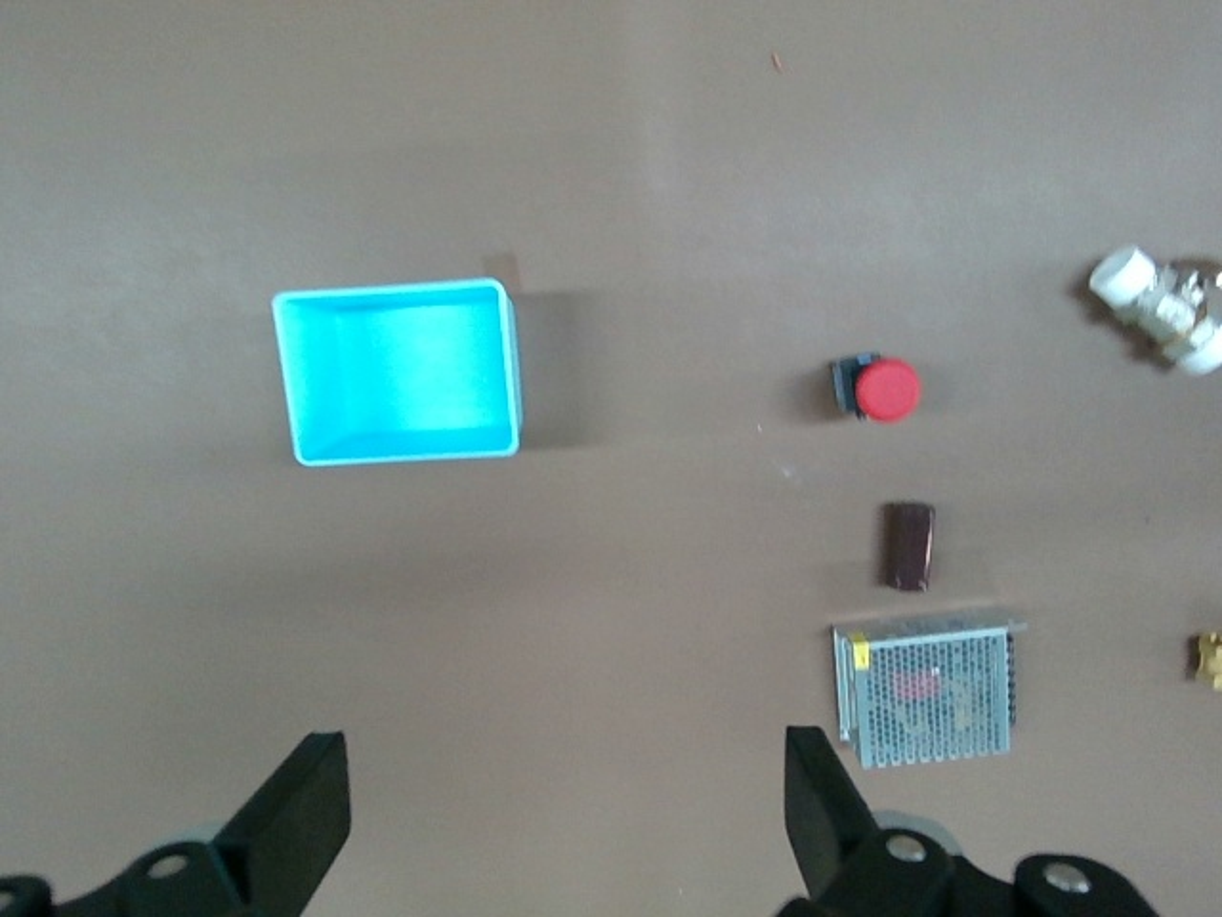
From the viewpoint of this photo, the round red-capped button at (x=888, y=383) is 45 cm away.
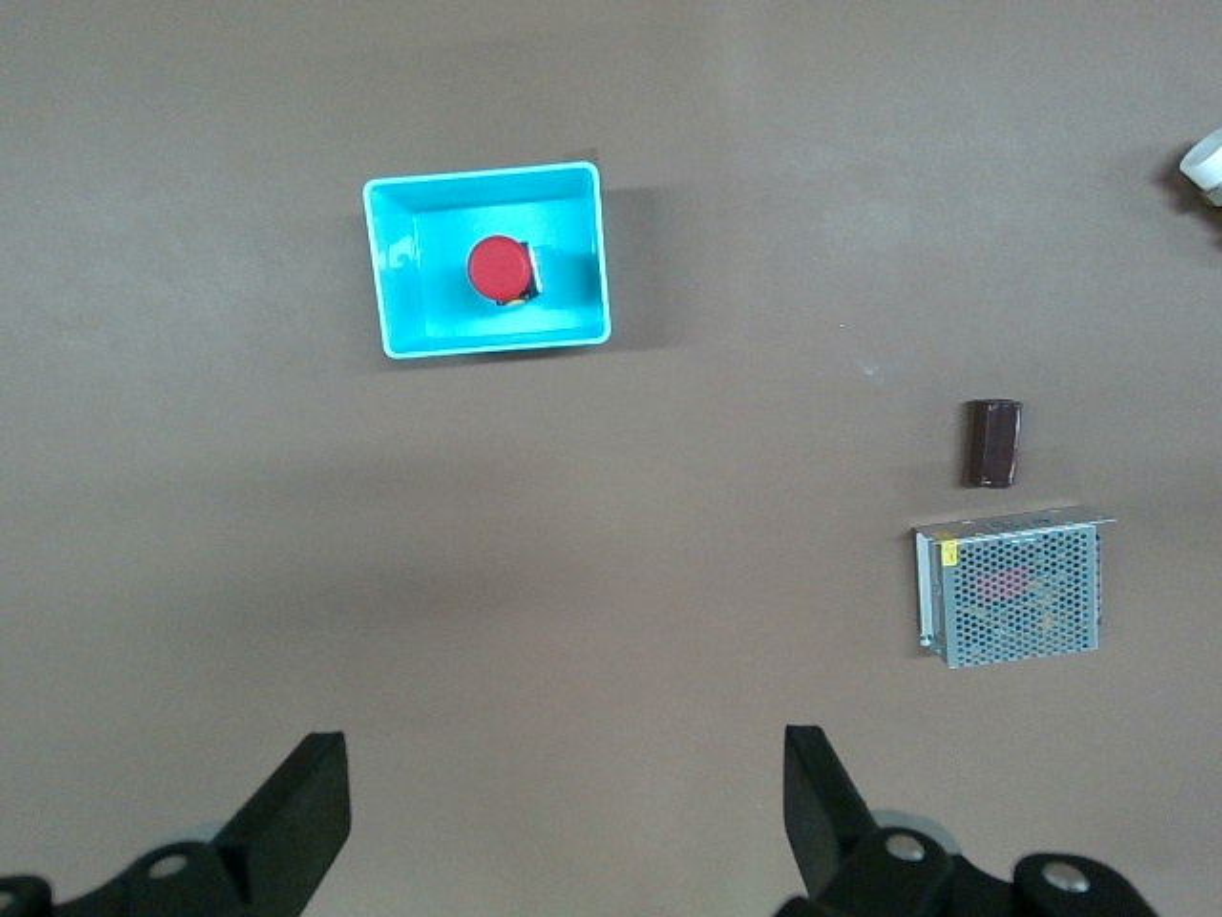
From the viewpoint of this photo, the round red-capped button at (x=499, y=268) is 45 cm away.
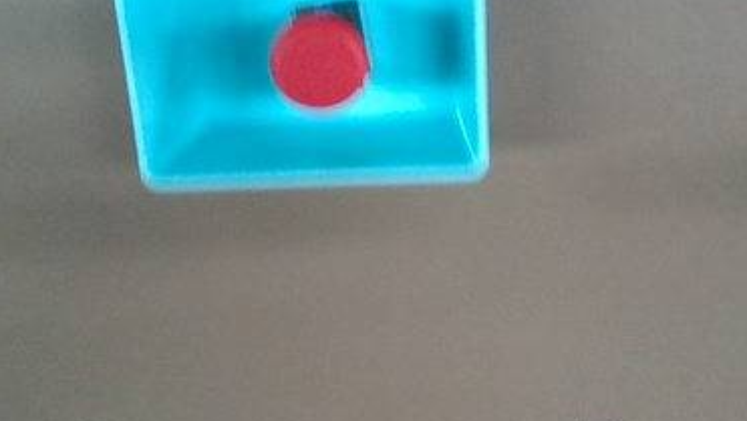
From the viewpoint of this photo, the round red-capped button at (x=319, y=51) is 30 cm away.
